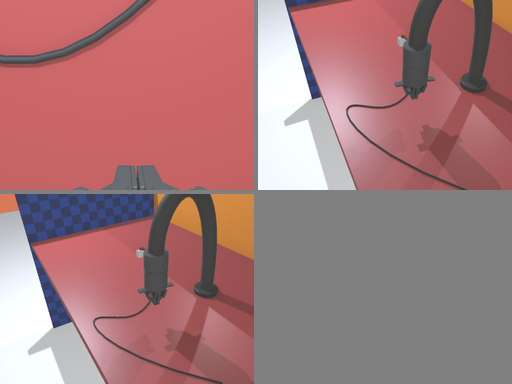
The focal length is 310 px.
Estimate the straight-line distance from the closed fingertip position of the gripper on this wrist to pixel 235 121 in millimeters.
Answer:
99

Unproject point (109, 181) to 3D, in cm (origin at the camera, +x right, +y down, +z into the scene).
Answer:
(-1.3, 6.3, 22.5)

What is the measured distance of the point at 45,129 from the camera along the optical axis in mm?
211

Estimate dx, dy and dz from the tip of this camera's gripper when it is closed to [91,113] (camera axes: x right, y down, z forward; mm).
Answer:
(-28, -31, 62)

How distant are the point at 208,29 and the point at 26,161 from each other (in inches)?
5.98

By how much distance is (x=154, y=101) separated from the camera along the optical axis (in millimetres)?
206

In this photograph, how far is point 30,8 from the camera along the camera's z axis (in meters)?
0.18

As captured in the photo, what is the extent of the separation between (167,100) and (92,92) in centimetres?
5.0

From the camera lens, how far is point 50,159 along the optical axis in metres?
0.22

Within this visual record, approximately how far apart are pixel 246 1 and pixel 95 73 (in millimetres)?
101

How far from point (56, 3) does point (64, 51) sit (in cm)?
2.9

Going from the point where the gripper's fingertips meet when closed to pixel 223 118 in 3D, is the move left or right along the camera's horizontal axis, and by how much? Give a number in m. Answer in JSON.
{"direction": "right", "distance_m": 0.061}

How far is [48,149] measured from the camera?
21.6 centimetres

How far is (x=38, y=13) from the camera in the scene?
18.7 centimetres

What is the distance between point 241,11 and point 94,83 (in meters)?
0.10

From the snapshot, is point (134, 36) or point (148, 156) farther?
point (148, 156)

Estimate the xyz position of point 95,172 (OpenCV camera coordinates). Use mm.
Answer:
(-23, 56, 223)

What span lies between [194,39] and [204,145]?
0.07 meters

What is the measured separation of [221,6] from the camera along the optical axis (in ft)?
0.62

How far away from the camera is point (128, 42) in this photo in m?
0.19

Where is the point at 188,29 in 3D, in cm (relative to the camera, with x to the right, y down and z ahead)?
(3.8, -4.0, 19.2)

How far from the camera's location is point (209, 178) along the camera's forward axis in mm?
226
